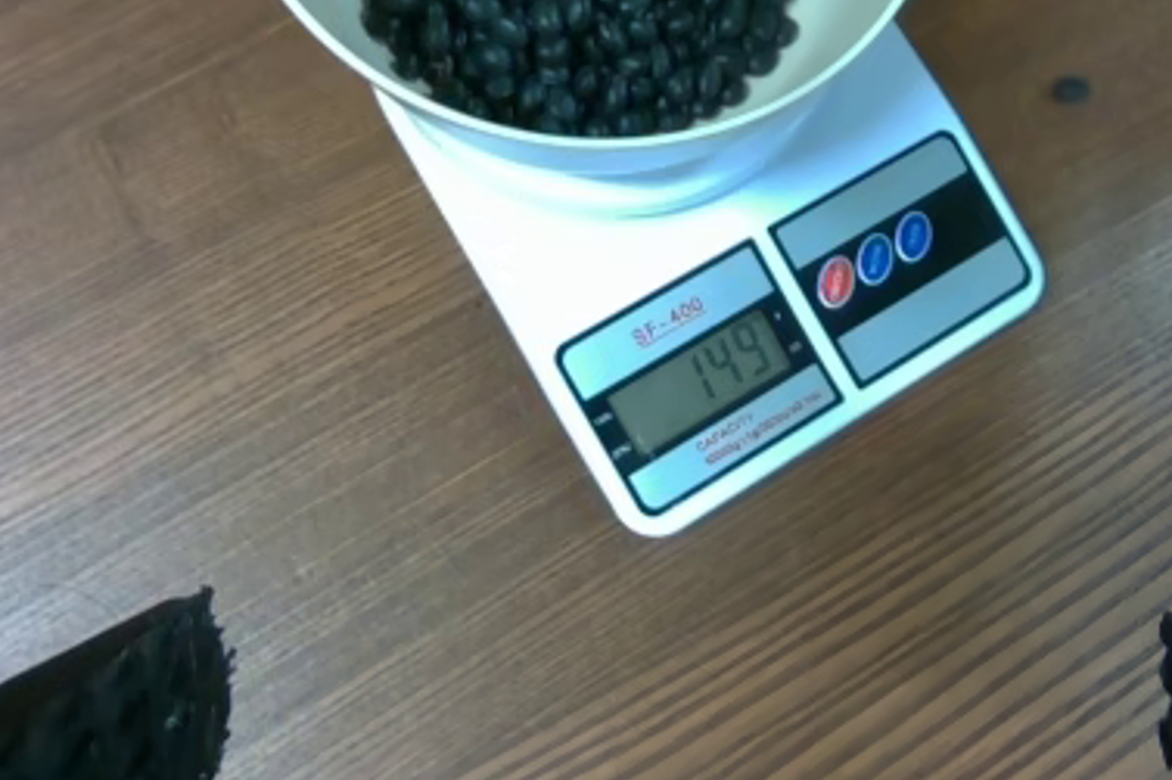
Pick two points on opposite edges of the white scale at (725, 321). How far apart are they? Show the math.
Physical size ≈ 15.1 cm
Opposite edges: (509, 324), (935, 81)
Size in pixels = sqrt((935 - 509)^2 + (324 - 81)^2) = 490 px
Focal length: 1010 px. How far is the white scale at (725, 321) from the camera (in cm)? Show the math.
Distance from the camera = focal length * physical size / size in pixels = 1010 * 15.1 / 490 = 31.1 cm
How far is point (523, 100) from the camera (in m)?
0.269
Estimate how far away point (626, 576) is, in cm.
29.7
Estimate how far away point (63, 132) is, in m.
0.302
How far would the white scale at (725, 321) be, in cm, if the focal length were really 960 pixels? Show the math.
Distance from the camera = focal length * physical size / size in pixels = 960 * 15.1 / 490 = 29.6 cm
